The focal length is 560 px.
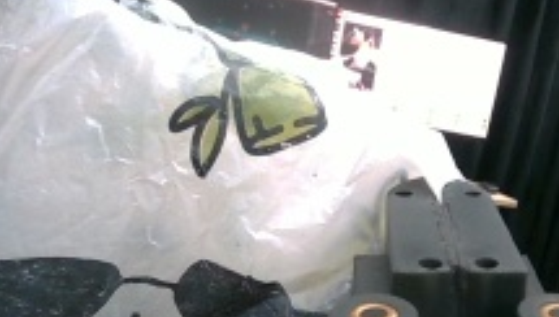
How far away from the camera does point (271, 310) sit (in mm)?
115

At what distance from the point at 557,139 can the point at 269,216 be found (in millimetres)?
2557

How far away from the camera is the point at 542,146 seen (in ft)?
7.68

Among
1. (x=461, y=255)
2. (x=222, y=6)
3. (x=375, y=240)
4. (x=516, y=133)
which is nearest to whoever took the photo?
(x=461, y=255)

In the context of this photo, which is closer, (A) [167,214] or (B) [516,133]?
(A) [167,214]

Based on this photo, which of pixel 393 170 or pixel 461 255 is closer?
pixel 461 255

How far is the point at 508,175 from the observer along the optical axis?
2314 mm

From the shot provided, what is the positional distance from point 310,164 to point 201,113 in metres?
0.03

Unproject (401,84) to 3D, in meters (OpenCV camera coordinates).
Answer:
(0.416, -0.251, 1.888)

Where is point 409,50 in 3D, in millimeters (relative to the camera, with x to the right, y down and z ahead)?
(439, -362, 1871)

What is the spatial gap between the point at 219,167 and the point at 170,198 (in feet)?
0.04

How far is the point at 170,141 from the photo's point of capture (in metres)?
0.13

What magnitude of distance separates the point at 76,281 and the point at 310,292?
0.153 ft

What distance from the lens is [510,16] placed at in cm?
220.5

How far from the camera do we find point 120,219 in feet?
0.41

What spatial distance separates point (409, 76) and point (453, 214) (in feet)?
6.09

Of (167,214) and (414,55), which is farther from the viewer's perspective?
(414,55)

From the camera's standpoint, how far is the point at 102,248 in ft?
0.40

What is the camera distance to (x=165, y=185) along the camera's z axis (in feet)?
0.41

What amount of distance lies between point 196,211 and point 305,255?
2.5 centimetres

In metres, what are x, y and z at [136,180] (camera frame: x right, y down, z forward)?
(-0.030, 0.005, 0.127)

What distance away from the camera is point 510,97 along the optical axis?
7.409 ft

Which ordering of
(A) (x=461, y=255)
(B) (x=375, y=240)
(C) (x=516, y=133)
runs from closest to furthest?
(A) (x=461, y=255), (B) (x=375, y=240), (C) (x=516, y=133)
